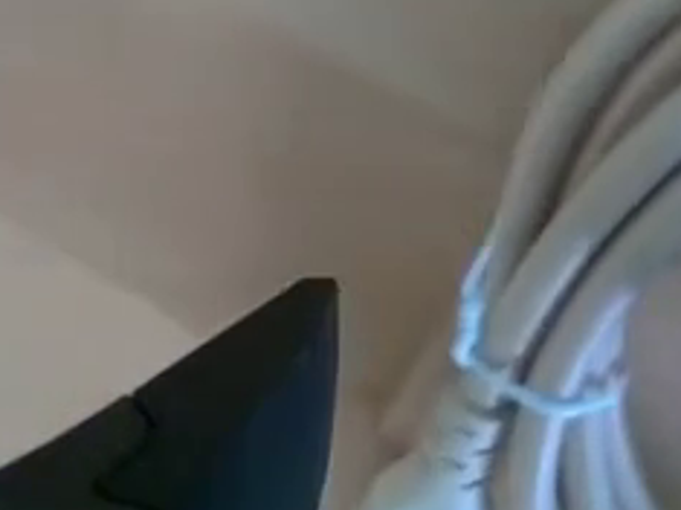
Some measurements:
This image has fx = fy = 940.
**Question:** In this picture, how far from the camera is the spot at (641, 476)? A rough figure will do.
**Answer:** Its depth is about 12cm.

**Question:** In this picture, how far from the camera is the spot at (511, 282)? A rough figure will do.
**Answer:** Its depth is about 11cm.

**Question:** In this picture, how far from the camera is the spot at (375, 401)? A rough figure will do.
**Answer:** Its depth is about 14cm.

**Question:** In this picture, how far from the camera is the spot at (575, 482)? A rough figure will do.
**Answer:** Its depth is about 12cm.

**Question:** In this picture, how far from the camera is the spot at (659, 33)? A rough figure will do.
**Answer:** Its depth is about 11cm.

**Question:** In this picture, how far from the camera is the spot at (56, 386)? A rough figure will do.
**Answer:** Its depth is about 16cm.

